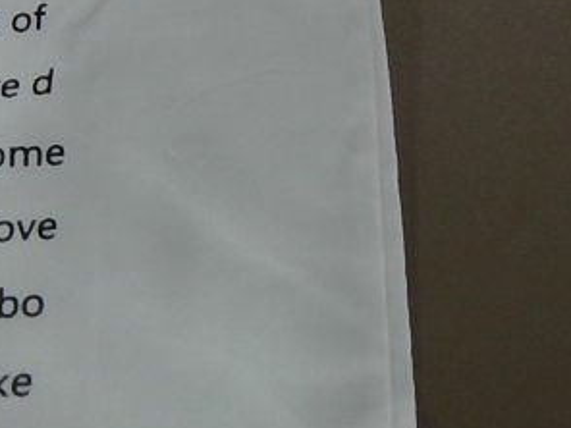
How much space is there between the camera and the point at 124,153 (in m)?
0.276

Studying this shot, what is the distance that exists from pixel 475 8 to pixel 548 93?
0.036 meters

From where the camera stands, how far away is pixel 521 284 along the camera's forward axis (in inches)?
9.91

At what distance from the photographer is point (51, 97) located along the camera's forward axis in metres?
0.282

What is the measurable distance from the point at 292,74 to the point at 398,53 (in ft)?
0.110

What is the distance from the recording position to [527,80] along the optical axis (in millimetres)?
262

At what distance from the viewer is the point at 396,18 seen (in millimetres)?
273

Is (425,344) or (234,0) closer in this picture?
(425,344)

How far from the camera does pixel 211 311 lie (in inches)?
10.35

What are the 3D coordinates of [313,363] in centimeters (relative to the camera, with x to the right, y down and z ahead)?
(0.8, 4.2, 25.5)

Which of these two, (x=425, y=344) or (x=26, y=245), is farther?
(x=26, y=245)

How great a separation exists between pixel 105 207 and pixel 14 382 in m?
0.055

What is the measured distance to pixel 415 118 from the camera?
10.49 inches

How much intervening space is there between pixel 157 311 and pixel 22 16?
0.342ft

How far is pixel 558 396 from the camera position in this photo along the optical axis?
0.245 metres

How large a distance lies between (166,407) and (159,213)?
55 millimetres

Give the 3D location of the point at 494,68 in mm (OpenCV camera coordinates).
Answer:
(64, -44, 265)

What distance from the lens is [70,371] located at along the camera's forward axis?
26.6cm

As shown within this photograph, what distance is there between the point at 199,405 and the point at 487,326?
8.3 centimetres

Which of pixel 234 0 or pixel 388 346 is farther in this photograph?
pixel 234 0

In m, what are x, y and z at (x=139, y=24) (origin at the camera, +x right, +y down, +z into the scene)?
(-0.045, -0.060, 0.282)
